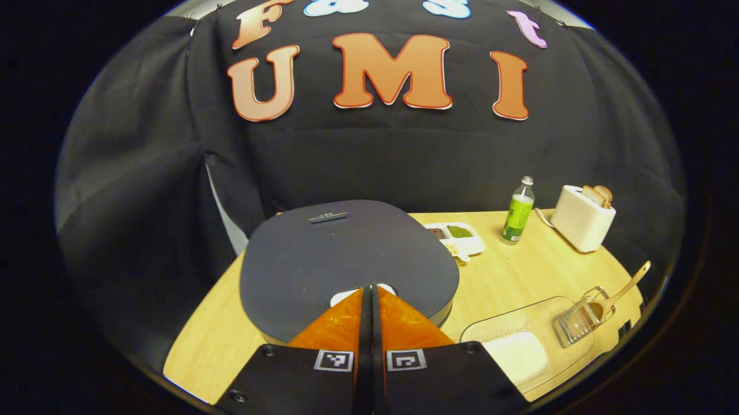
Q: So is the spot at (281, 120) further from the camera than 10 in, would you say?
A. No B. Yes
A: B
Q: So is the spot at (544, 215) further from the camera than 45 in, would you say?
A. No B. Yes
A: A
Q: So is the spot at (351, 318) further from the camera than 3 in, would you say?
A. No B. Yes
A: B
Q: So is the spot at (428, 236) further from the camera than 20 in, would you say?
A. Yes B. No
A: B
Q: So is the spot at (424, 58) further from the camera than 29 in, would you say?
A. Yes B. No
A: B
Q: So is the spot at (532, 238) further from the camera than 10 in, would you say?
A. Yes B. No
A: A
